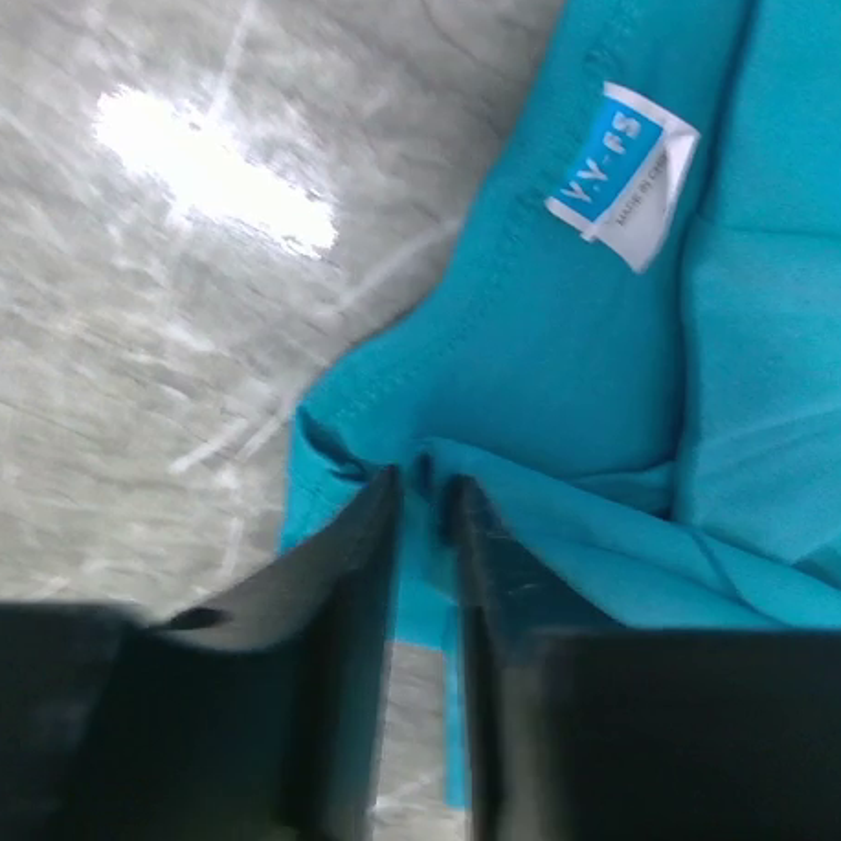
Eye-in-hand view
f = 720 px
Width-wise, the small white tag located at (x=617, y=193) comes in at 2.0 centimetres.
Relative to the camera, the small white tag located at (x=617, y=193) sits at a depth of 13.1 centimetres.
